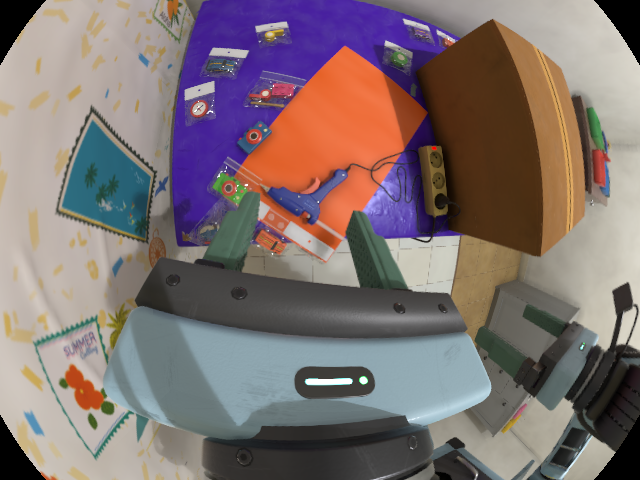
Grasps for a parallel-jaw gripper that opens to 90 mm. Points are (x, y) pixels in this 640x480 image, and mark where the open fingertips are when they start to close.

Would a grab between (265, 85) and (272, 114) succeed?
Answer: Yes

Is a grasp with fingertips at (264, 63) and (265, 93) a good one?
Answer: No

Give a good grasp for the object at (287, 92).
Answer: [[275, 81], [276, 114]]

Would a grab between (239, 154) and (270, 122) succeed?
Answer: Yes

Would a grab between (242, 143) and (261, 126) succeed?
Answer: No

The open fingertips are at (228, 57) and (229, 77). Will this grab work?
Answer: Yes

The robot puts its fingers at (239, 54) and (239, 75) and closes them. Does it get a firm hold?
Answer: No

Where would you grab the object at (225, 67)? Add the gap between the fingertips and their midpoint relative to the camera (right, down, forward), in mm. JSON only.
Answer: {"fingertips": [[220, 77], [225, 57]], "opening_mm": 51, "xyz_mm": [-196, -348, 315]}

